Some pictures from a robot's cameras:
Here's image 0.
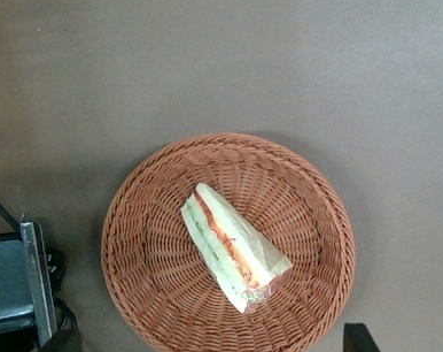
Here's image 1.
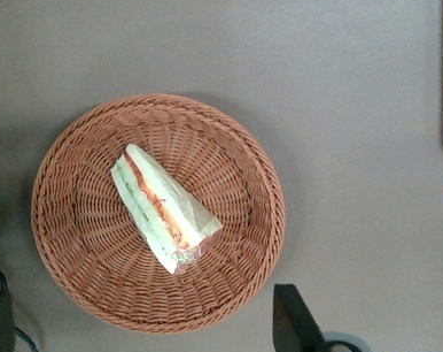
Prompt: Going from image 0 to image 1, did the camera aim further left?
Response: No

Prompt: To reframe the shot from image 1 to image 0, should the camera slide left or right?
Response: Left

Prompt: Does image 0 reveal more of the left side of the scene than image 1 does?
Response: Yes

